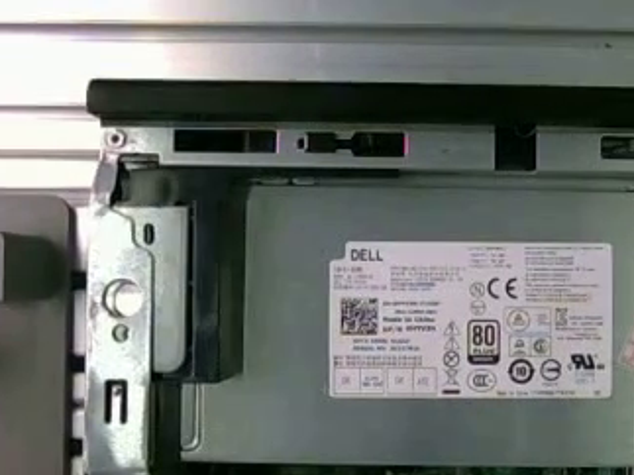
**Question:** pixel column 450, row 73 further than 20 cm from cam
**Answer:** Yep

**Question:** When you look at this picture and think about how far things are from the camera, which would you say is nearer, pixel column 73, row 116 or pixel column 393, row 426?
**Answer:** Pixel column 393, row 426

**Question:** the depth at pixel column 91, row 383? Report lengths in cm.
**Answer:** Approx. 20.6 cm

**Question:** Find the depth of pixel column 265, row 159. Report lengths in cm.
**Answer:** Approx. 20.8 cm

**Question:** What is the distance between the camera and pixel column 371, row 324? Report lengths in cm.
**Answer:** Approx. 21.2 cm

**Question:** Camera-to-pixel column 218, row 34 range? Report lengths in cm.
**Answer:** Approx. 38.5 cm

